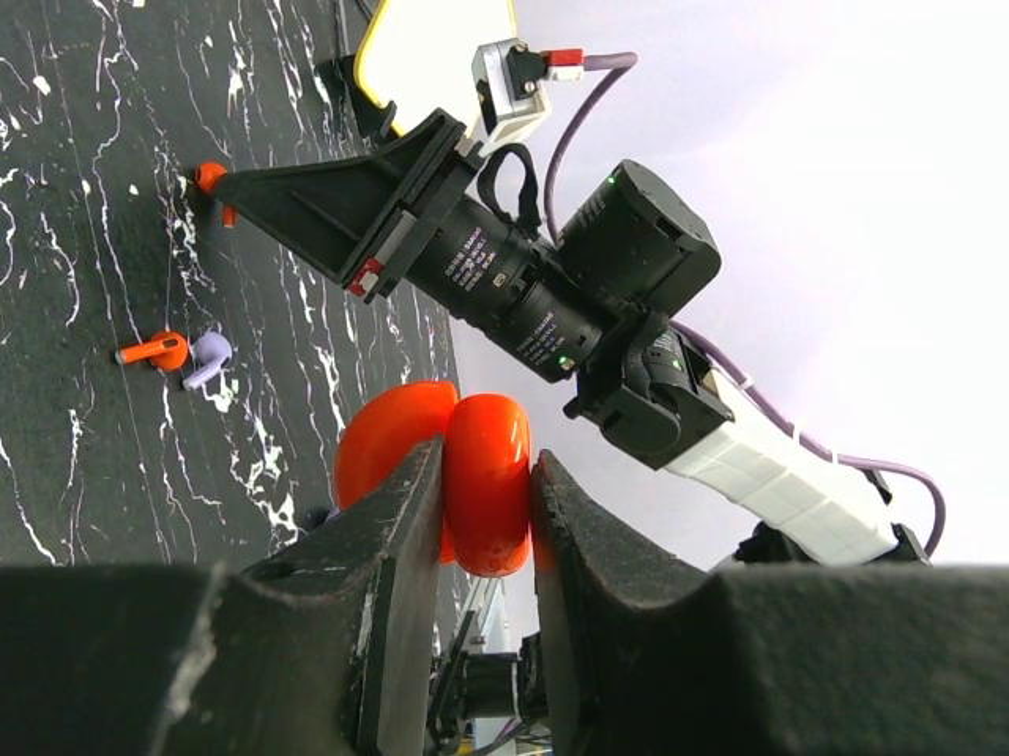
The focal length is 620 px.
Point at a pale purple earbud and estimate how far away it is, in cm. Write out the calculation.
Pixel: (208, 358)
Endpoints: (183, 381), (225, 339)
Size in pixels = sqrt((225 - 183)^2 + (381 - 339)^2) = 59 px
Physical size ≈ 2.7 cm
Distance = focal length * physical size / size in pixels = 620 * 2.7 / 59 = 28.4 cm
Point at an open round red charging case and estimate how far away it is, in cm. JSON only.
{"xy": [486, 474], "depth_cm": 13.5}
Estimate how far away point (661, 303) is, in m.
0.327
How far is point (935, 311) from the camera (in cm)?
74.9
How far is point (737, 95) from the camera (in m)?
0.750
